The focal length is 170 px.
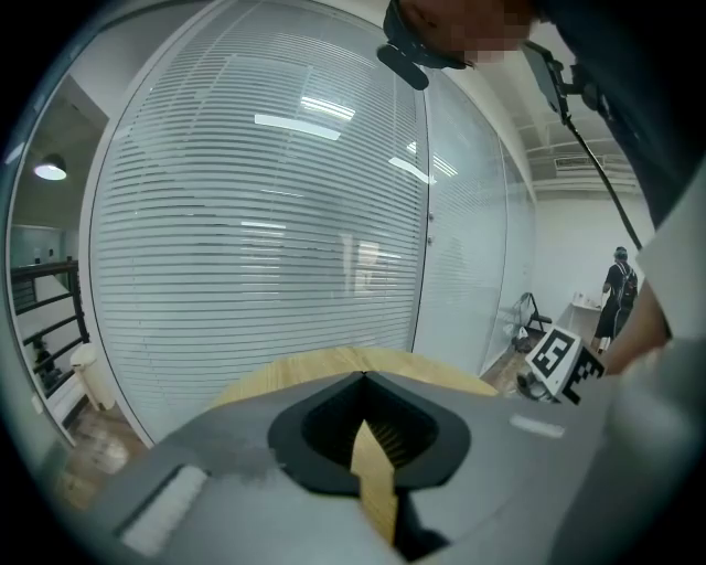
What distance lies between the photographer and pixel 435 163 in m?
0.607

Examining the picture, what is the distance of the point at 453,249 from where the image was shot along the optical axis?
726 mm

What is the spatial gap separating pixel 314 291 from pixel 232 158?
0.436 meters

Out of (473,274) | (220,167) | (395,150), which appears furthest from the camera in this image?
(473,274)

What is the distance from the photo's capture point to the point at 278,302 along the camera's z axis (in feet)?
1.405

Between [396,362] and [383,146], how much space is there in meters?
0.708

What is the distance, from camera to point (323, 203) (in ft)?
1.454

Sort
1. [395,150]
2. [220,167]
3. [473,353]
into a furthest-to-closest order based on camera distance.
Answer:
[473,353] → [395,150] → [220,167]

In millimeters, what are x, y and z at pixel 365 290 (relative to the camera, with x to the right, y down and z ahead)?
(33, 27, 543)

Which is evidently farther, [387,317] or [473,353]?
[473,353]

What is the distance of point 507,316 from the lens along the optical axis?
145.4cm

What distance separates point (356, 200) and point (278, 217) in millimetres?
239

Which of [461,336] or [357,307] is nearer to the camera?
[357,307]

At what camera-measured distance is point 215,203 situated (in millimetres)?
321

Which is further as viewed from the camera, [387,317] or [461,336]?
[461,336]

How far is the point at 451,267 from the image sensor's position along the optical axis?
2.407 feet

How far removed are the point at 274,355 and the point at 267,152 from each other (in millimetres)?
570

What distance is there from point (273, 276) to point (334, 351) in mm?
267

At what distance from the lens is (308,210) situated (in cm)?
42.8

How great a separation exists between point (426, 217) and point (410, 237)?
12.0 centimetres

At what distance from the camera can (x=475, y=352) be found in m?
1.090

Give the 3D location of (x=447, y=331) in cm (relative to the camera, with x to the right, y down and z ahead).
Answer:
(48.4, 25.9, 79.7)

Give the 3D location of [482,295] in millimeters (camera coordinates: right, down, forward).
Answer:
(861, 85, 969)
